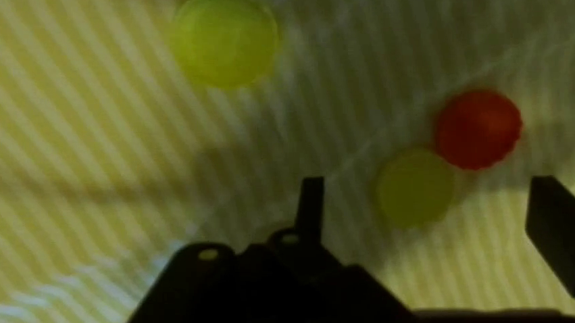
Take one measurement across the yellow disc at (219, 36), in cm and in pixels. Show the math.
Physical size ~ 3.2 cm
Opposite edges: (172, 28), (277, 46)
Size in pixels = sqrt((277 - 172)**2 + (46 - 28)**2) = 107 px
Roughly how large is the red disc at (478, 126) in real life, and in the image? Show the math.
Physical size ~ 3.0 cm
Opposite edges: (458, 167), (496, 93)
Size in pixels = sqrt((496 - 458)**2 + (167 - 93)**2) = 83 px
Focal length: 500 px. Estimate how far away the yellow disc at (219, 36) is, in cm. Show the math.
Depth = focal length * physical size / size in pixels = 500 * 3.2 / 107 = 15.0 cm
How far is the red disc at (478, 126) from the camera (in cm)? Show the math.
Depth = focal length * physical size / size in pixels = 500 * 3.0 / 83 = 18.1 cm
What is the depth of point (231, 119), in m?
0.167
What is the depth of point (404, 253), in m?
0.203
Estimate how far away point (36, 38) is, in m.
0.145
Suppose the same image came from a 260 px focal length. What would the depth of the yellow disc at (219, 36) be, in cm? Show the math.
Depth = focal length * physical size / size in pixels = 260 * 3.2 / 107 = 7.8 cm
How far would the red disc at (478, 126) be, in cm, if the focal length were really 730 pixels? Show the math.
Depth = focal length * physical size / size in pixels = 730 * 3.0 / 83 = 26.4 cm
